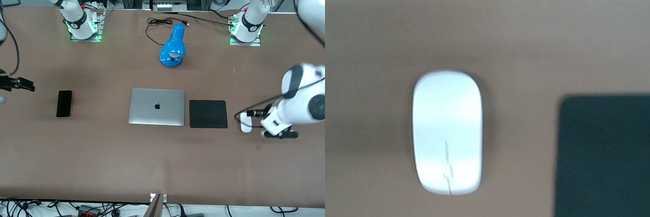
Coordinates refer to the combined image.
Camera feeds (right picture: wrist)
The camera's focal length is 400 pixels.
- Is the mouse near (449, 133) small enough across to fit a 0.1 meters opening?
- yes
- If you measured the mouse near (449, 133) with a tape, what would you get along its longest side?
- about 0.114 meters
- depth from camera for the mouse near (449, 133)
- about 0.342 meters
